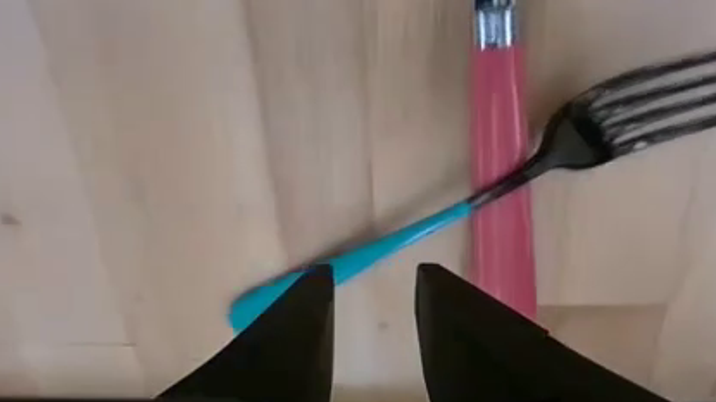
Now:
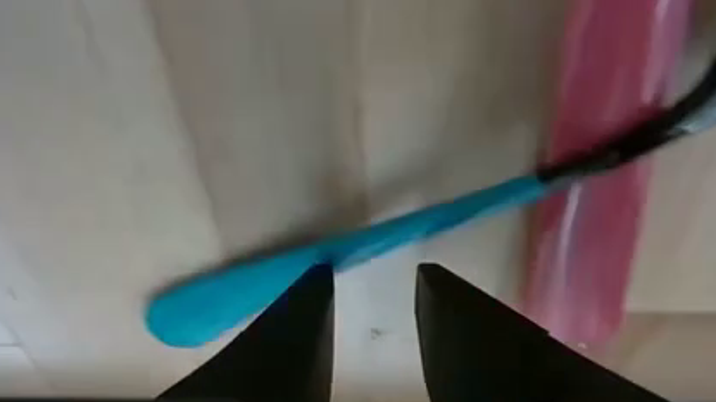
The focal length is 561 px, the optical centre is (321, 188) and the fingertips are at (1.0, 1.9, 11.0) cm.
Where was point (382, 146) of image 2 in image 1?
[383, 184]
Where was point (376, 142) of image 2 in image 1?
[380, 182]
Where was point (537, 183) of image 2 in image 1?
[471, 208]
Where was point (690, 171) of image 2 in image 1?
[559, 201]
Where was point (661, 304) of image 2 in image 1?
[558, 299]
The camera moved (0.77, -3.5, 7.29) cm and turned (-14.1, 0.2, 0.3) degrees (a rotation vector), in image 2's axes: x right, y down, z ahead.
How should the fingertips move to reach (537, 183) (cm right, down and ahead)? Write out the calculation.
Same point in image 1: (471, 208)
Lens distortion: small
With the camera's turn undone = (471, 208) rotated by (14.1, -0.2, -0.3) degrees = (472, 67)
Disparity in y = 67 - 183 = -116 px
Pixels from centre = 67 - 188 = -121 px
Depth = (focal length * move down - pixels from centre * move ahead) / disparity = (561 * (-3.5) - (-121) * 7.29) / (-116) = (-1963.5 - (-882.09)) / (-116) = -1081.41 / (-116) = 9.3 cm
Right of the camera = (x - centre x) * depth / focal length = (537 - 321) * 9.3 / 561 = 3.6 cm
Down from the camera = (y - centre y) * depth / focal length = (183 - 188) * 9.3 / 561 = -0.1 cm
Offset = (right, down, depth) - fingertips = (3.6, -0.1, 9.3) - (1.0, 1.9, 11.0) = (2.6, -2.0, -1.7) cm
Between the fingers? no
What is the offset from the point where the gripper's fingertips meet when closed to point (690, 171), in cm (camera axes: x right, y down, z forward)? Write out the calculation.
Same point in image 1: (559, 201)
Lens distortion: small
With the camera's turn undone = (559, 201) rotated by (14.1, -0.2, -0.3) degrees = (562, 60)
Disparity in x = 562 - 690 = -128 px
Pixels from centre = 562 - 321 = 241 px
Depth = (focal length * move right - pixels from centre * move ahead) / disparity = (561 * 0.77 - 241 * 7.29) / (-128) = (431.97 - 1756.89) / (-128) = -1324.92 / (-128) = 10.4 cm
Right of the camera = (x - centre x) * depth / focal length = (690 - 321) * 10.4 / 561 = 6.8 cm
Down from the camera = (y - centre y) * depth / focal length = (171 - 188) * 10.4 / 561 = -0.3 cm
Offset = (right, down, depth) - fingertips = (6.8, -0.3, 10.4) - (1.0, 1.9, 11.0) = (5.8, -2.2, -0.6) cm
Between the fingers? no
